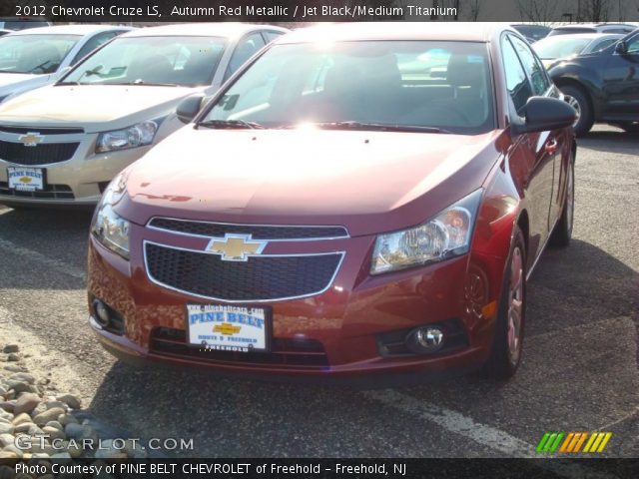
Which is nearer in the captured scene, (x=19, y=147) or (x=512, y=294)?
(x=512, y=294)

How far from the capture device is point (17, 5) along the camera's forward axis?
46.5 metres

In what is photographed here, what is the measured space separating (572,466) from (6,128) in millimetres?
5100

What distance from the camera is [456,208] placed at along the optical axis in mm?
3230

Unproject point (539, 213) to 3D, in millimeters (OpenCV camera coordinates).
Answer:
(1151, -138, 4352)

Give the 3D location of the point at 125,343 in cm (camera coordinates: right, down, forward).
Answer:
(-78, 42, 334)

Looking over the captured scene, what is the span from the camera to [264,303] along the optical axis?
3029 mm

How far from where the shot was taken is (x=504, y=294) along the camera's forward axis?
3396 mm

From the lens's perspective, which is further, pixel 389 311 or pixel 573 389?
pixel 573 389

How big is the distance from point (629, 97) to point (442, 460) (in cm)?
1014

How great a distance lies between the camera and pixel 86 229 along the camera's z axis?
652 centimetres

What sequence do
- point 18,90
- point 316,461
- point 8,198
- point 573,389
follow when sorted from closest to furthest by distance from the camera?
1. point 316,461
2. point 573,389
3. point 8,198
4. point 18,90

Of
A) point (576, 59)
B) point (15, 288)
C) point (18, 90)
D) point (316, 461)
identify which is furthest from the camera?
point (576, 59)

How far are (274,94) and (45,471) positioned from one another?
2.46 meters

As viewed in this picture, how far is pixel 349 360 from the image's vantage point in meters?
3.08

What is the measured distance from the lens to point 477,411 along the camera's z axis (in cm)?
340

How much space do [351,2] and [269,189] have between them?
130ft

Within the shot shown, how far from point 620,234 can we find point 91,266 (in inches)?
171

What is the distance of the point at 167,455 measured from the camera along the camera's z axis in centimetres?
308

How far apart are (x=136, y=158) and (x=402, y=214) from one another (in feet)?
12.2

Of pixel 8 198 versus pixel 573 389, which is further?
pixel 8 198

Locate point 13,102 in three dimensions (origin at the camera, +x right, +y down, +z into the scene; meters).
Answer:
(-2.57, -1.15, 6.98)

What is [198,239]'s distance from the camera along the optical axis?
3.15 meters
